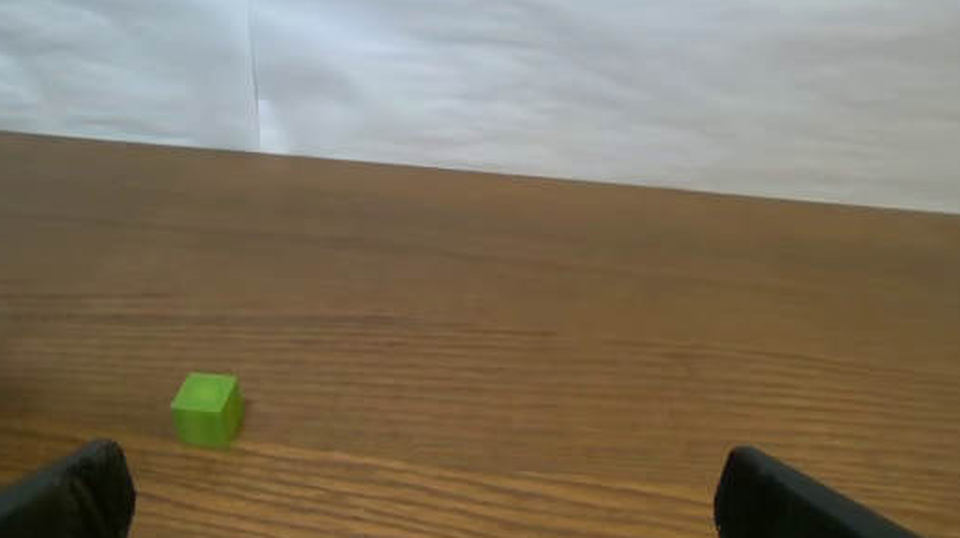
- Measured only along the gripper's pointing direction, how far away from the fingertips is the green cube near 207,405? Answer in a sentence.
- Projected onto the approach axis, the distance from the fingertips to the green cube near 207,405 comes to 17.0 centimeters.
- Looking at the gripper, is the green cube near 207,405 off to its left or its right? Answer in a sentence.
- To bring the tool in line with the green cube near 207,405, nudge it left.
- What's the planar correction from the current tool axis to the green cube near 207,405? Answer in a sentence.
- The alignment correction needed for the green cube near 207,405 in the end effector's frame is 11.3 centimeters left and 12.4 centimeters down.
